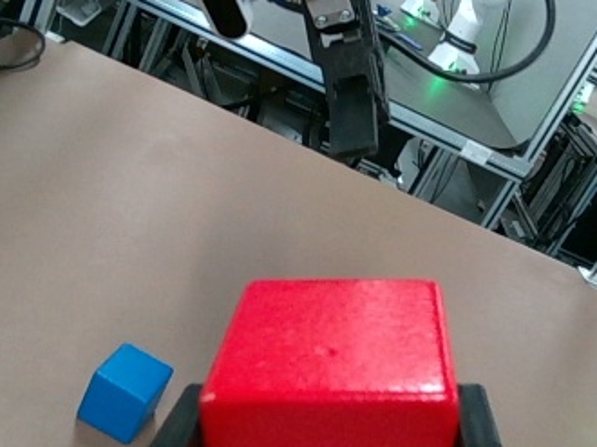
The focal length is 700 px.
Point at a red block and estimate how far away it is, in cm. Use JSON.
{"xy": [328, 393], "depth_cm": 13.0}
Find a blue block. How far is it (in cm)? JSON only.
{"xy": [127, 384], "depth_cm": 55.6}
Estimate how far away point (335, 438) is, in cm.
13.0
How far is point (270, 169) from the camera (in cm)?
116.7
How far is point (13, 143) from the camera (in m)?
0.870
